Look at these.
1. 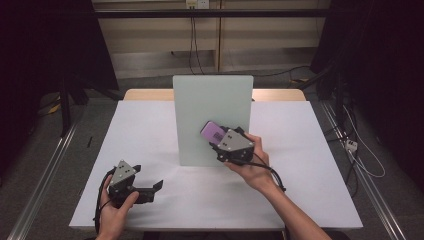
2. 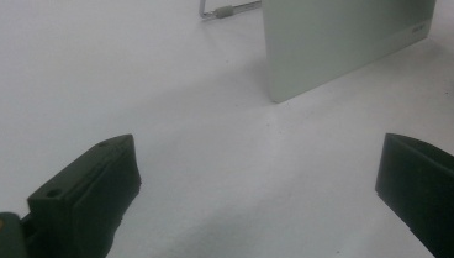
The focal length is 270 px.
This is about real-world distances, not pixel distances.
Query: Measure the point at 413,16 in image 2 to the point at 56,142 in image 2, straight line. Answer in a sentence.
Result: That's roughly 12.8 in.
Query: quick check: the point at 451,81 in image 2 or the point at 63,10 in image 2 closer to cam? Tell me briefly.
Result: the point at 451,81 in image 2
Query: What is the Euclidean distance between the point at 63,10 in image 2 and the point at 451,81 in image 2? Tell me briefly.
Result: Somewhere around 15.4 in.
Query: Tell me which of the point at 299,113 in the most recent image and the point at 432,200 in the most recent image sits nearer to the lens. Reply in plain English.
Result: The point at 432,200 in the most recent image, by the look of it.
